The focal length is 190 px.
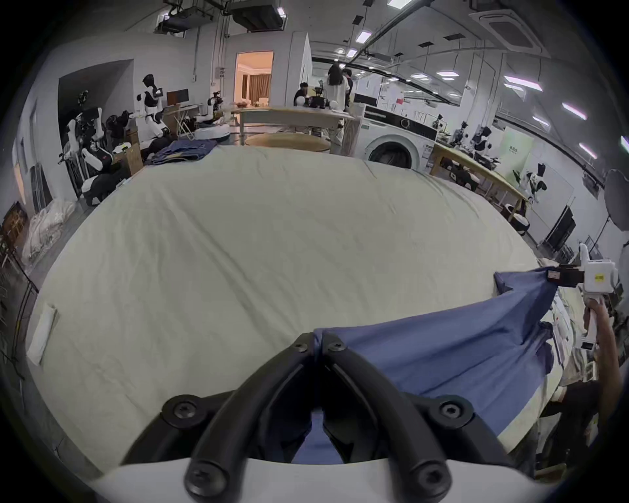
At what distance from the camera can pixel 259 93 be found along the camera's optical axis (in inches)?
172.60

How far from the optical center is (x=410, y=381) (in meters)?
0.142

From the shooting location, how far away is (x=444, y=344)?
14.7 cm

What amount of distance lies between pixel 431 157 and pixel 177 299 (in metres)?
1.671

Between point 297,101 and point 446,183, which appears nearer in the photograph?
point 446,183

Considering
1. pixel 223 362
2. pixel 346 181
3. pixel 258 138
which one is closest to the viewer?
pixel 223 362

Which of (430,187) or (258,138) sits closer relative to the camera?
(430,187)

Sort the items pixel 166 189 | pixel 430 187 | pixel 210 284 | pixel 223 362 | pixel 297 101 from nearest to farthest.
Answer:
pixel 223 362 → pixel 210 284 → pixel 166 189 → pixel 430 187 → pixel 297 101

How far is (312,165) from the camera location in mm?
639

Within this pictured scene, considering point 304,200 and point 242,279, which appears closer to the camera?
point 242,279

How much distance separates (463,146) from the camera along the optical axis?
3352 millimetres

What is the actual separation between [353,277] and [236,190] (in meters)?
0.354

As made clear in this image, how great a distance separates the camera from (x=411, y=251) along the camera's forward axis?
1.189 feet

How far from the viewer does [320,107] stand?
6.383ft

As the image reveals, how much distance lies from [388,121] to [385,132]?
78mm

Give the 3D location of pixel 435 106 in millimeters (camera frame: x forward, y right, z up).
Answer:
(4594, 4547, 5460)

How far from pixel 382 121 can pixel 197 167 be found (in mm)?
1103

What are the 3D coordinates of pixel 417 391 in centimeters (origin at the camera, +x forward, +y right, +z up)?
(13.8, 10.7, -14.5)

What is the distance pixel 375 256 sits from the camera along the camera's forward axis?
13.23 inches

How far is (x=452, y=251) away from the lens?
38.9 cm

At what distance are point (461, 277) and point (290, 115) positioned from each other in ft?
4.286

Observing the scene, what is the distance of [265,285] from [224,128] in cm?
378.3

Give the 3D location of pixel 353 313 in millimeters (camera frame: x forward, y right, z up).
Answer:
(248, 54, -86)
